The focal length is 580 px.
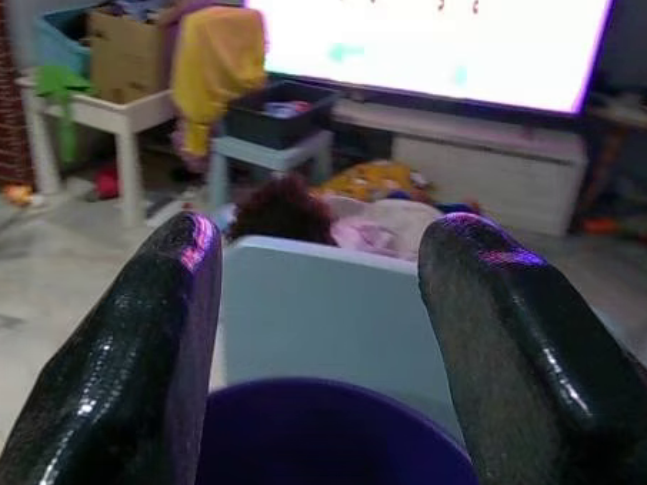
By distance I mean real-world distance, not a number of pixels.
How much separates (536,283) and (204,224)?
55 millimetres

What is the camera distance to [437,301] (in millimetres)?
95

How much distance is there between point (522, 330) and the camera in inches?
2.66

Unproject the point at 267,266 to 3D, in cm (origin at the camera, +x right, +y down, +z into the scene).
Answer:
(-4.9, 2.0, 50.1)

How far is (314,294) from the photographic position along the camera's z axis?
50.0 cm

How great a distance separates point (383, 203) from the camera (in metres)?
1.302

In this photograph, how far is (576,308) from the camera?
0.234 ft

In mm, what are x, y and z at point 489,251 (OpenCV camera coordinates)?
(22, 1, 81)

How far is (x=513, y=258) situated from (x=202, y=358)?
4.4 cm

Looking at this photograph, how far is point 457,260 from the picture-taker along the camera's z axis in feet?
0.280

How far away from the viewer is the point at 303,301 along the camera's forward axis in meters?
0.504

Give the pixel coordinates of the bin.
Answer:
(316,451)

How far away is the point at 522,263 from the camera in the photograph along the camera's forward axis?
0.259 feet
